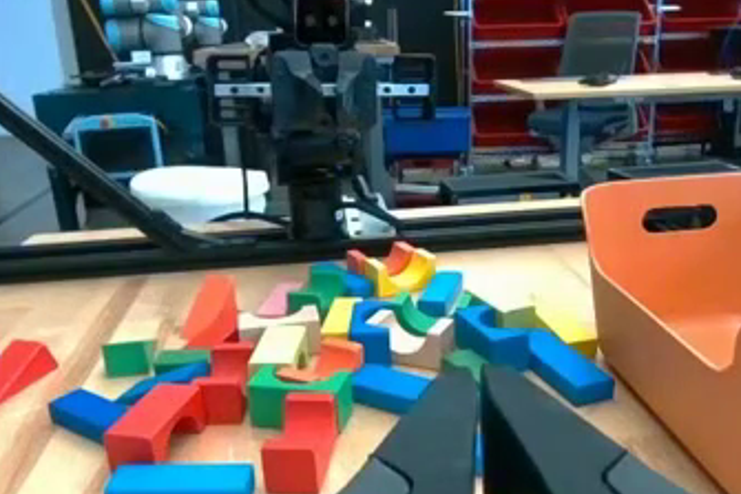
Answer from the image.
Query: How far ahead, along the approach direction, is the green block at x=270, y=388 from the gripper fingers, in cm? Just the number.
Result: 28.6
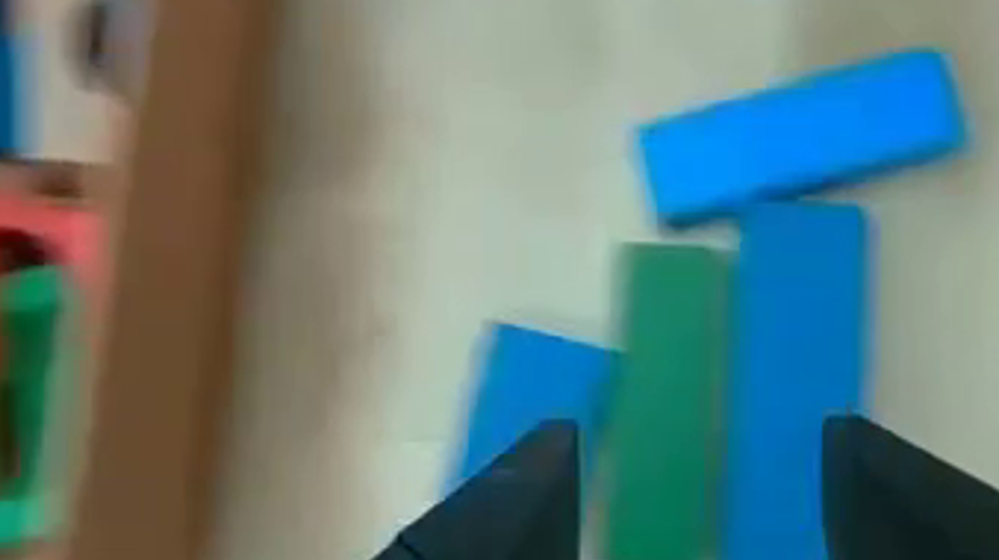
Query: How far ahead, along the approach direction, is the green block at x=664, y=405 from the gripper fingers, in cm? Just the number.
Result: 10.7
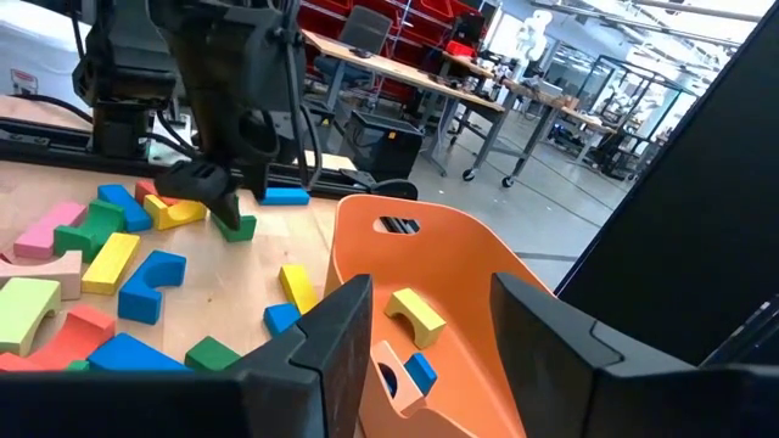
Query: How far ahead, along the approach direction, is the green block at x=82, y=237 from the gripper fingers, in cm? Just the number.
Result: 21.5
